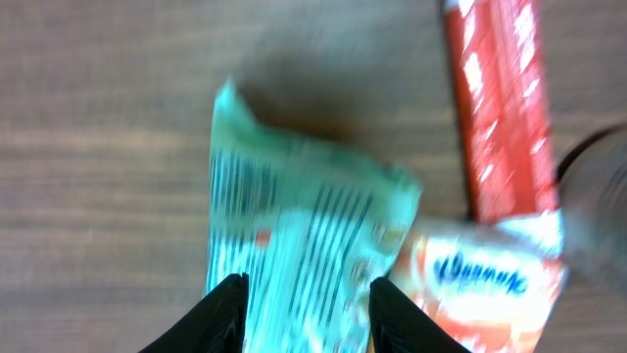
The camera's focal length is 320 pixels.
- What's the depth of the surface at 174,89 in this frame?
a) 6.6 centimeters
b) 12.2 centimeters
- b)
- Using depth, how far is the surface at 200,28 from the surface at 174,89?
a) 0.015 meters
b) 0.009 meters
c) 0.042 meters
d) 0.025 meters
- d)
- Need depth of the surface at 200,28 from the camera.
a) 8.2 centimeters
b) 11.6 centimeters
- b)
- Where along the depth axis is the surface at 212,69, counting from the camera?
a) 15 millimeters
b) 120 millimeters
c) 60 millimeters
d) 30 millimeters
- b)
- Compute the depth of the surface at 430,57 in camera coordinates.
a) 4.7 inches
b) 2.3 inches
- a)
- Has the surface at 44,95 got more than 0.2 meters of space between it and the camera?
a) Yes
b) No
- b)
